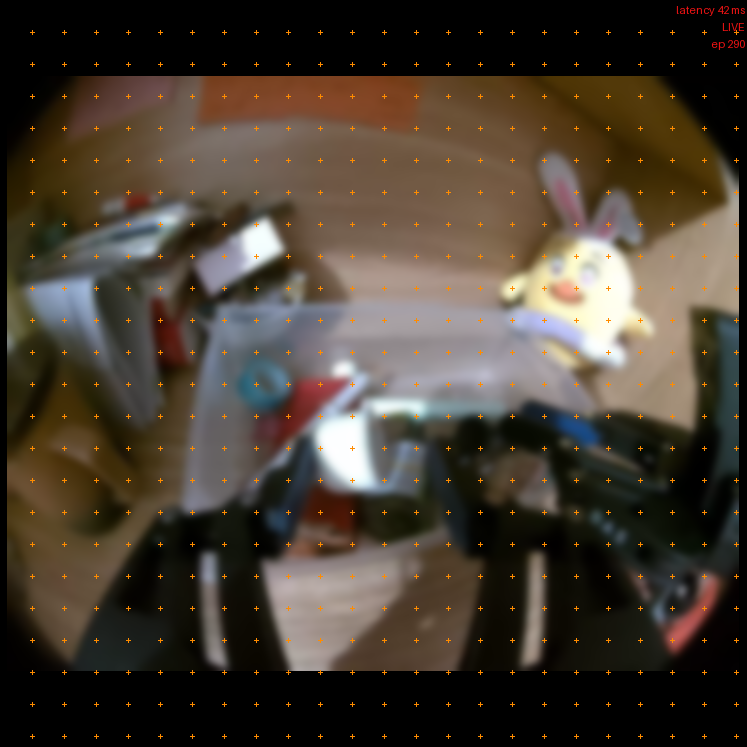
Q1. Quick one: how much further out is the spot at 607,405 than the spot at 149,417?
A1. 11.5 centimetres

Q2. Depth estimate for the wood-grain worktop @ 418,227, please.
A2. 28.4 centimetres

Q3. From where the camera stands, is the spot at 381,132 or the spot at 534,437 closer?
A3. the spot at 534,437

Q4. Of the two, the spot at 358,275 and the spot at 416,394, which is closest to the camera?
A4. the spot at 416,394

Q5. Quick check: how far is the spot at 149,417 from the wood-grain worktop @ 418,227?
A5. 32.5 centimetres

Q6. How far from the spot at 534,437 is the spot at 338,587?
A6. 14.2 centimetres

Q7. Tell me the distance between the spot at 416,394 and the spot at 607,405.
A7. 28.9 centimetres

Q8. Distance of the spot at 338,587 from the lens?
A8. 12.9 centimetres

